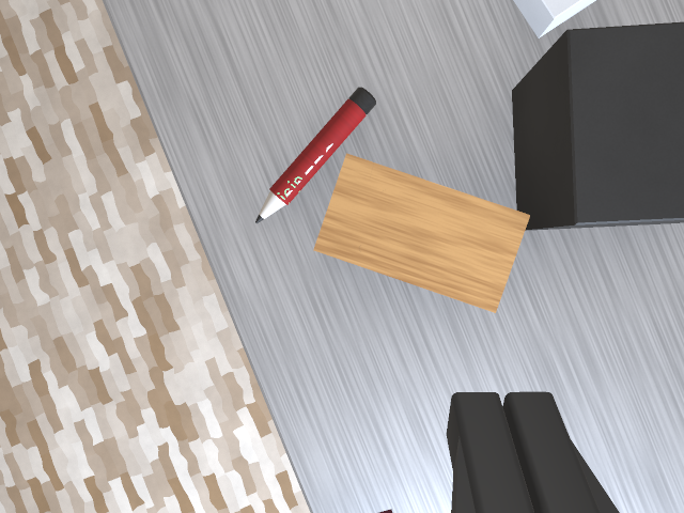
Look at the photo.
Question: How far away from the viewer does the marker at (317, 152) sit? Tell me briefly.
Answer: The marker at (317, 152) lies at roughly 298 millimetres from the camera.

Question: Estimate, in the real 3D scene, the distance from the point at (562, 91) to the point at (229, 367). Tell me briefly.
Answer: The real-world distance between the point at (562, 91) and the point at (229, 367) is approximately 947 millimetres.

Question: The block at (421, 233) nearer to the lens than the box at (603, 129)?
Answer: no

